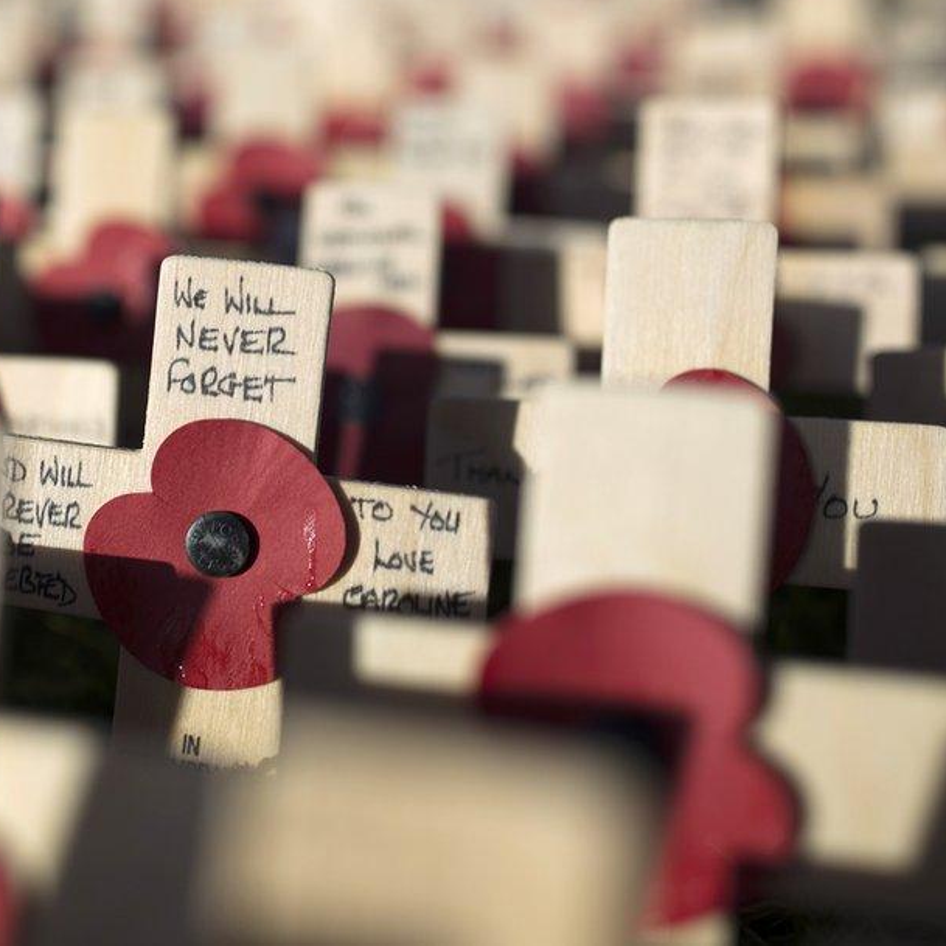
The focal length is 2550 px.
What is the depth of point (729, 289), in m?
0.300
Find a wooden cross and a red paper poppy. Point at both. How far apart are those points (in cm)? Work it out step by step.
Wooden cross: at (724, 570), depth ≈ 24.6 cm
Red paper poppy: at (679, 707), depth ≈ 24.5 cm
Offset across the image ≈ 1.4 cm
Depth offset = 24.6 − 24.5 = 0.1 cm
Distance = √(offset across the image² + depth offset²) = √(1.4² + 0.1²) = 1.4 cm
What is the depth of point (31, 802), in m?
0.242
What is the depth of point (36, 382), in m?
0.367
